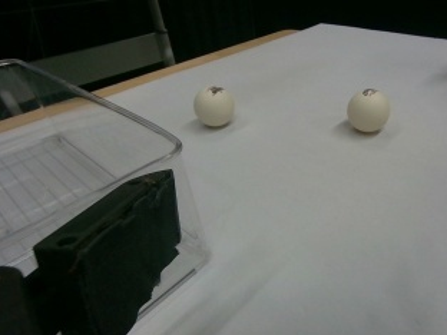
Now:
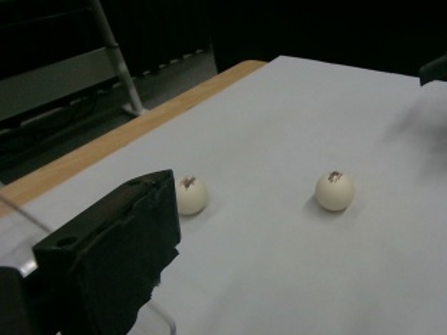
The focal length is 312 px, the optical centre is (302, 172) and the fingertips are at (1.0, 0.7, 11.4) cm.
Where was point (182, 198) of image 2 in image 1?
[208, 103]
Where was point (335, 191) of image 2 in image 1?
[369, 108]
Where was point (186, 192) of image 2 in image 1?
[213, 98]
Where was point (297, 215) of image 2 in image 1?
[325, 135]
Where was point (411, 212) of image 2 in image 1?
out of view
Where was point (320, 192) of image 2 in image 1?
[352, 110]
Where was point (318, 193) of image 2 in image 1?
[350, 113]
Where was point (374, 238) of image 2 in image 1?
[409, 158]
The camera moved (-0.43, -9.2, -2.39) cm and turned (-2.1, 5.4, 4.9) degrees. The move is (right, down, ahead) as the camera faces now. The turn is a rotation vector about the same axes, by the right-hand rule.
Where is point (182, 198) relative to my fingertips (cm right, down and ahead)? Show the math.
Same point in image 1: (208, 103)
Lens distortion: small
With the camera's turn undone = (208, 103) rotated by (2.1, -5.4, -4.9) degrees = (168, 98)
Disparity in y = 98 − 198 = -100 px
Pixels from centre = 98 − 172 = -74 px
Depth = (focal length × move down − pixels from centre × move ahead) / disparity = (312 × (-9.2) − (-74) × (-2.39)) / (-100) = (-2870.4 − 176.86) / (-100) = -3047.26 / (-100) = 30.5 cm
Right of the camera = (x − centre x) × depth / focal length = (182 − 302) × 30.5 / 312 = -11.7 cm
Down from the camera = (y − centre y) × depth / focal length = (198 − 172) × 30.5 / 312 = 2.5 cm
From the fingertips = (right, down, depth) − fingertips = (-11.7, 2.5, 30.5) − (1.0, 0.7, 11.4) = (-12.7, 1.8, 19.1) cm
Between the fingers? no
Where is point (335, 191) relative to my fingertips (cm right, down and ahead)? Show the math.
Same point in image 1: (369, 108)
Lens distortion: small
With the camera's turn undone = (369, 108) rotated by (2.1, -5.4, -4.9) degrees = (333, 93)
Disparity in y = 93 − 191 = -98 px
Pixels from centre = 93 − 172 = -79 px
Depth = (focal length × move down − pixels from centre × move ahead) / disparity = (312 × (-9.2) − (-79) × (-2.39)) / (-98) = (-2870.4 − 188.81) / (-98) = -3059.21 / (-98) = 31.2 cm
Right of the camera = (x − centre x) × depth / focal length = (335 − 302) × 31.2 / 312 = 3.3 cm
Down from the camera = (y − centre y) × depth / focal length = (191 − 172) × 31.2 / 312 = 1.9 cm
From the fingertips = (right, down, depth) − fingertips = (3.3, 1.9, 31.2) − (1.0, 0.7, 11.4) = (2.3, 1.2, 19.8) cm
Between the fingers? no
